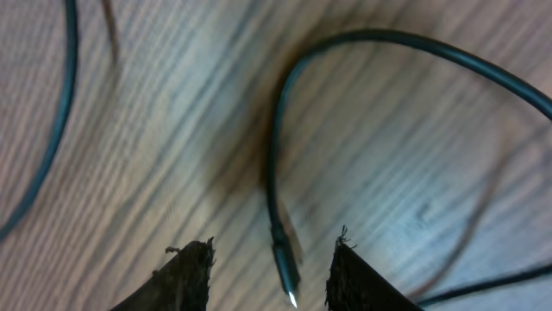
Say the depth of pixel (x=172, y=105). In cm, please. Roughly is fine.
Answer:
I'd estimate 12 cm.
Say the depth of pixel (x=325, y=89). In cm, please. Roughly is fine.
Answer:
I'd estimate 12 cm.
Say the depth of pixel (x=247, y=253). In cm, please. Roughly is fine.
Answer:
I'd estimate 14 cm.
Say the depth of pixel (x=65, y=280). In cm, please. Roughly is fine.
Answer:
I'd estimate 15 cm.
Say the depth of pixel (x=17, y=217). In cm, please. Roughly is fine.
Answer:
I'd estimate 14 cm.
